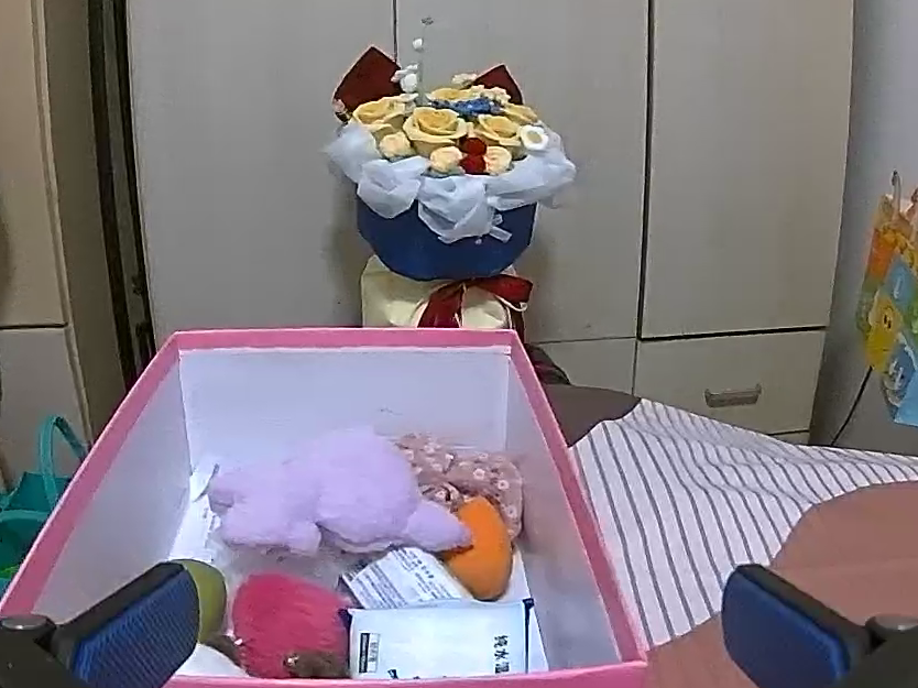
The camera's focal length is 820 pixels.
At the same distance, could all of the purple plush @ [347, 488] be captured in a frame sized to just contain the flower bouquet @ [451, 170]?
Answer: yes
Stretching a string straight from the camera to each, which of the flower bouquet @ [451, 170] or the green ball @ [219, 607] needs more string?
Answer: the flower bouquet
With a dark bar growing down from the image's top, would the green ball @ [219, 607] stay uncovered longer than the flower bouquet @ [451, 170]?
Answer: yes
If the image is revealed gradually from the bottom up, which of the flower bouquet @ [451, 170] or the green ball @ [219, 607] appears first?
Answer: the green ball
Which way must the camera pan, right or left, for the pink box @ [219, 399] to arrive at the middle of the frame?
Answer: left
Held at the same distance in front of a wrist camera, which would block more of the view, the flower bouquet @ [451, 170] or the purple plush @ [347, 488]?
Answer: the flower bouquet
